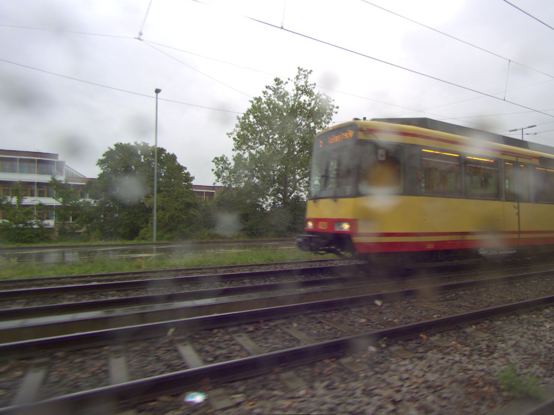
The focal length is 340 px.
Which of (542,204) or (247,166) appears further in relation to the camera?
(247,166)

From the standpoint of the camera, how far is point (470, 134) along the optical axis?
9.07 metres

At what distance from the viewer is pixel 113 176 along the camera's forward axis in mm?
32592

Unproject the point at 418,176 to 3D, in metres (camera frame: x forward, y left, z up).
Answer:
(8.15, -3.46, 0.73)

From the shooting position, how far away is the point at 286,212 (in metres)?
28.8

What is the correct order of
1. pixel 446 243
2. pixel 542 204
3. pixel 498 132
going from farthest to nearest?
pixel 542 204 > pixel 498 132 > pixel 446 243

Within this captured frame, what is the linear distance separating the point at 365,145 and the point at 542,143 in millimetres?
7153

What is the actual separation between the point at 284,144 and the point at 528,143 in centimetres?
1967

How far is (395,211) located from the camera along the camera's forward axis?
25.3ft

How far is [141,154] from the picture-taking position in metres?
36.0

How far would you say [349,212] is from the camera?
8.41 meters

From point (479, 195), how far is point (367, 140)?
3.52 meters

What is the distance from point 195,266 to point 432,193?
243 inches

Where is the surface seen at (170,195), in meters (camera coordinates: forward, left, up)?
(26.23, 7.95, 0.86)

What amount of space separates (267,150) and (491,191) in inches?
913

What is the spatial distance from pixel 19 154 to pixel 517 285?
265ft

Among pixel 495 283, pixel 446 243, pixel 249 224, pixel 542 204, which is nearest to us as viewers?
pixel 495 283

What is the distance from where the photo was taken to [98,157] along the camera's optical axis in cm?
3546

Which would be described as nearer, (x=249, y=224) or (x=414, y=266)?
(x=414, y=266)

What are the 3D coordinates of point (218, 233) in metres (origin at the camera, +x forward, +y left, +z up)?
(25.86, 4.35, -1.87)

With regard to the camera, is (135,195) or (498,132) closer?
(498,132)

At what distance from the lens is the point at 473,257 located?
29.7 ft

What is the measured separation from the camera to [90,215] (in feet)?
124
